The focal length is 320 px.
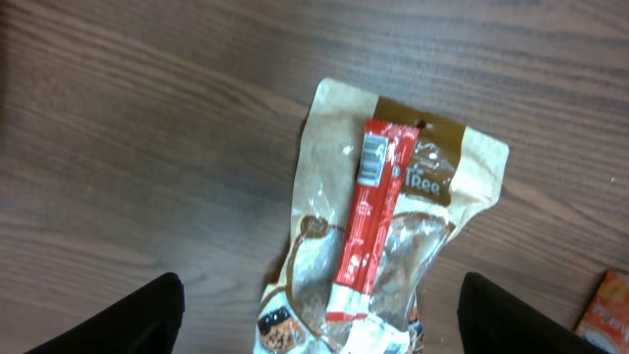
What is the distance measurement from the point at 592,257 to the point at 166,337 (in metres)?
0.34

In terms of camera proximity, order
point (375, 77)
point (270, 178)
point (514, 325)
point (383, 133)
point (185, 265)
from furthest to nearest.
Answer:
point (185, 265) > point (270, 178) > point (375, 77) > point (383, 133) > point (514, 325)

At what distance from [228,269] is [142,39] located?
0.19 metres

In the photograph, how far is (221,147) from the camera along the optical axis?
0.788 ft

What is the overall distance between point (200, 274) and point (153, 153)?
0.11 meters

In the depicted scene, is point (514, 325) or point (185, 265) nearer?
point (514, 325)

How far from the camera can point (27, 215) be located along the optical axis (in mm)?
252

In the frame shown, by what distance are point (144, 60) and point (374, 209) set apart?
0.19 metres

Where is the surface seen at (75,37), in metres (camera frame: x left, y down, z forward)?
(0.163, -0.096, 0.215)

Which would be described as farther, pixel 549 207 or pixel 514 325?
pixel 549 207

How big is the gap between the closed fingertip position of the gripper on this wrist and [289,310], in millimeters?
183

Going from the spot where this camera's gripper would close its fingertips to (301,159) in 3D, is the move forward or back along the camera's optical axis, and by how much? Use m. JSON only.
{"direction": "forward", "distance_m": 0.143}

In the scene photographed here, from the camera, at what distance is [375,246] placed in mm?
225

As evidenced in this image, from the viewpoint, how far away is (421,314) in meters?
0.29

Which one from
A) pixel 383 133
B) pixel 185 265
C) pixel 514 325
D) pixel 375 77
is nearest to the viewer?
pixel 514 325

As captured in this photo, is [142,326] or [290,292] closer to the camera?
[142,326]

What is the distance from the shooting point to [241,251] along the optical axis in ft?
0.87

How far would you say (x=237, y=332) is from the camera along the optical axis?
29.1cm

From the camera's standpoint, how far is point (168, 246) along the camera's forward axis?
0.26 meters

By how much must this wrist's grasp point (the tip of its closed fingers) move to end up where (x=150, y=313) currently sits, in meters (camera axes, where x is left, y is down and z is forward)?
(0.040, 0.000, -0.016)

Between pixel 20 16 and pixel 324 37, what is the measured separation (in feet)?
0.67

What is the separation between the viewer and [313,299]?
0.840 feet

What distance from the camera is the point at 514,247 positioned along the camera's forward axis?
10.68 inches

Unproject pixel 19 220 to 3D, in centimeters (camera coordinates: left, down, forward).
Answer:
(23.7, 3.4, 25.3)

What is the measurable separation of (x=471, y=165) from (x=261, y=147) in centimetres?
15.6

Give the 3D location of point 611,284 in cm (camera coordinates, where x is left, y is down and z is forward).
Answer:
(-25.6, 9.2, 27.3)

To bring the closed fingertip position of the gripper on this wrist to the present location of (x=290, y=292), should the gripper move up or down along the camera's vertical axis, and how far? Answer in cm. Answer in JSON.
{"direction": "down", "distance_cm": 6.0}
